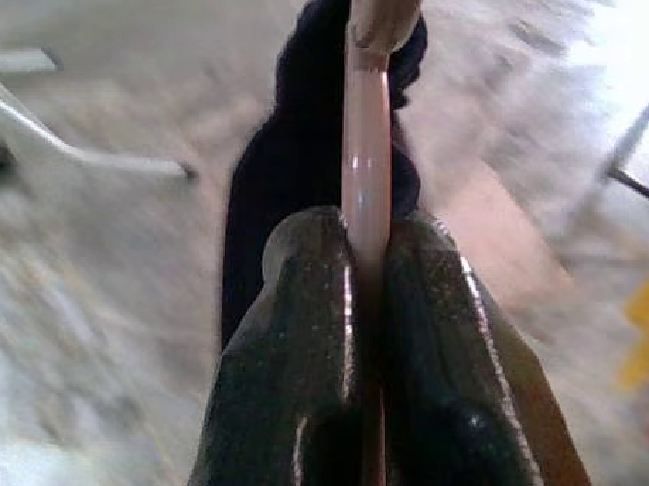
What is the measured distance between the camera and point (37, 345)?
971 millimetres

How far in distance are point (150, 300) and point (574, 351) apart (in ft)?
2.374

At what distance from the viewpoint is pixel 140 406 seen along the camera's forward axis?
90.7 cm

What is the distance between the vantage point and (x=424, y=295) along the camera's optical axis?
0.069 metres

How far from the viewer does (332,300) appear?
68 mm

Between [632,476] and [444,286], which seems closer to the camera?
[444,286]

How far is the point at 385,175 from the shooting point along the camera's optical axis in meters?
0.089

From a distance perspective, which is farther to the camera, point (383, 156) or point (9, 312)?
point (9, 312)

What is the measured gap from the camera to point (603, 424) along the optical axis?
0.892 meters

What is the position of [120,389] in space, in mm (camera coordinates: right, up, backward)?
(-318, -229, -923)

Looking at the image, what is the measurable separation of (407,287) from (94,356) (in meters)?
0.982

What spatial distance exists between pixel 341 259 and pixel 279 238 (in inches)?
0.49

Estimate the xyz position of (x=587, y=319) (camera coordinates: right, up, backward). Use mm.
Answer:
(453, -133, -998)

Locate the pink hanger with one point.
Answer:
(369, 164)

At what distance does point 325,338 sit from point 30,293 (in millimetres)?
1105

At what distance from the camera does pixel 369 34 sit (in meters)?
0.088

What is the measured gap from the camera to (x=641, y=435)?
0.886 meters

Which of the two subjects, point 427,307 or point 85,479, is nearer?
point 427,307
